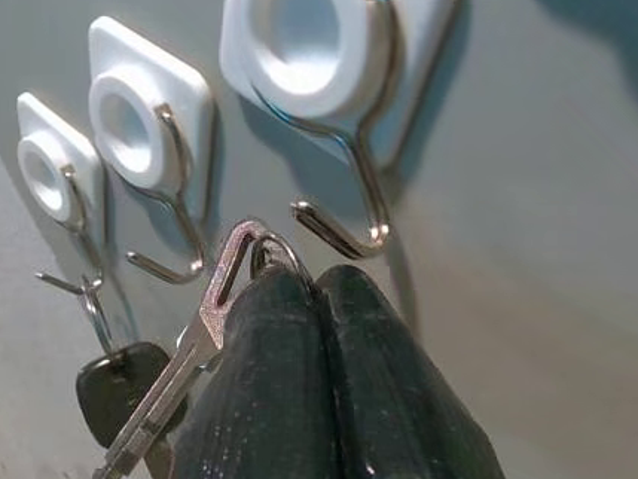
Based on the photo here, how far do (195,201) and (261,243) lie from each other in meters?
0.034

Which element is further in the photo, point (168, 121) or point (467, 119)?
point (168, 121)

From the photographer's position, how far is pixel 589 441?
102 mm

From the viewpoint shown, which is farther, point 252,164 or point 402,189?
point 252,164

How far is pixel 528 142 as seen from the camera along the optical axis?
8.8 centimetres

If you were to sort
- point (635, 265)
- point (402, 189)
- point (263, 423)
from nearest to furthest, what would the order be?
1. point (263, 423)
2. point (635, 265)
3. point (402, 189)

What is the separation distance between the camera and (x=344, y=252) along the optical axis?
0.343 feet

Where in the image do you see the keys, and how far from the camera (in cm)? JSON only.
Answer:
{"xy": [173, 377], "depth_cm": 13.0}

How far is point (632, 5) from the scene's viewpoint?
7.3 cm

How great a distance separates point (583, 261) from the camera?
0.295 ft

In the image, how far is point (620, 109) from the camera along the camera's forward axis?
0.257ft

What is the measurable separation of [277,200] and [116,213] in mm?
79

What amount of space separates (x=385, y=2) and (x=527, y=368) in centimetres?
6.4

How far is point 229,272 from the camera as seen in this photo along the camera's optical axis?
12.1cm

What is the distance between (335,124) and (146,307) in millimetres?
119

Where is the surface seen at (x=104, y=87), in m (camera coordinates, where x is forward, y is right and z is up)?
(0.140, -0.052, 0.037)

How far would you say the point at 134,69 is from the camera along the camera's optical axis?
137 millimetres

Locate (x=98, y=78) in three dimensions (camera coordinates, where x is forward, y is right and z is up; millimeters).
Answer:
(141, -53, 39)
